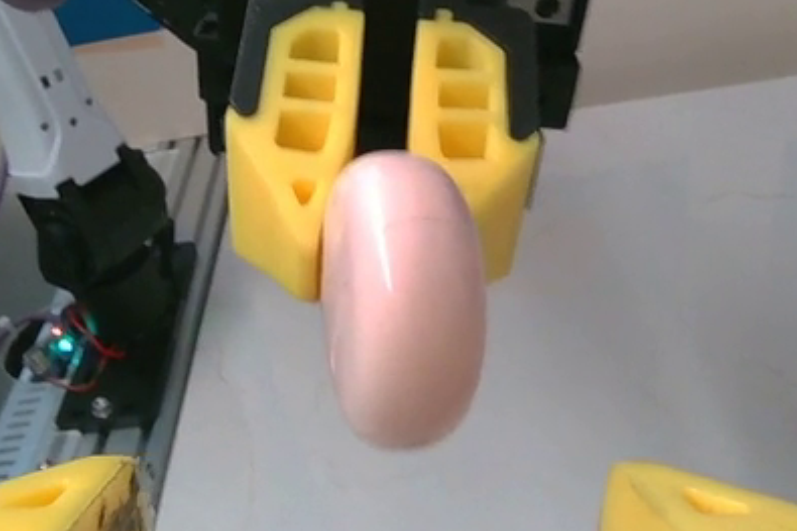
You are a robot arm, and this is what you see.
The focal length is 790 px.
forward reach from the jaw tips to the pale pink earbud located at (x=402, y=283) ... 1.2 in
